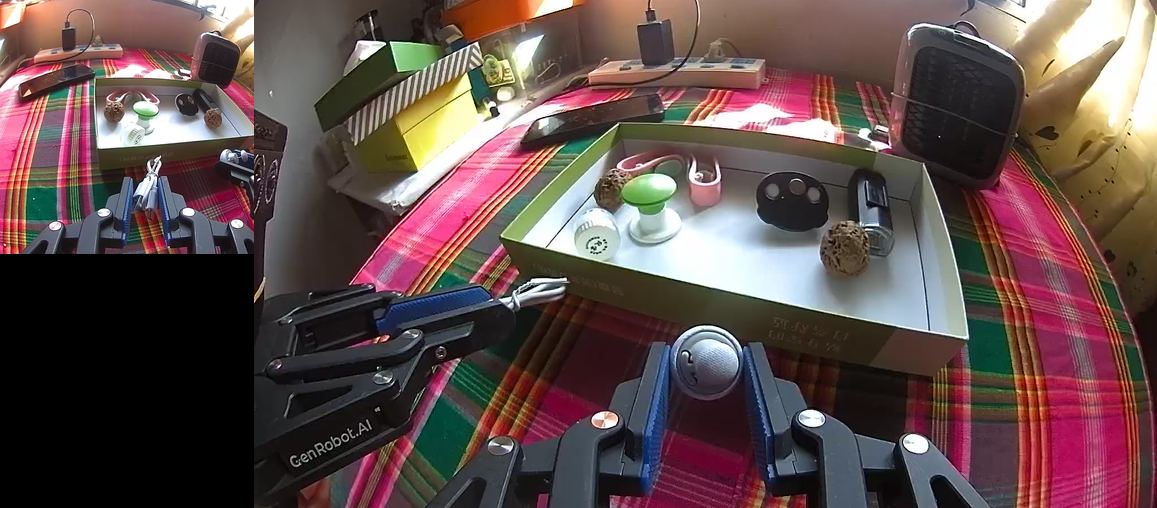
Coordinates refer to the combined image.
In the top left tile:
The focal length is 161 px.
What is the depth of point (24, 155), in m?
0.158
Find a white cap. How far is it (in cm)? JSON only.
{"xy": [132, 134], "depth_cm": 17.4}
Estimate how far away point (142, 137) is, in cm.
19.4
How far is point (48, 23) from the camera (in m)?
0.369
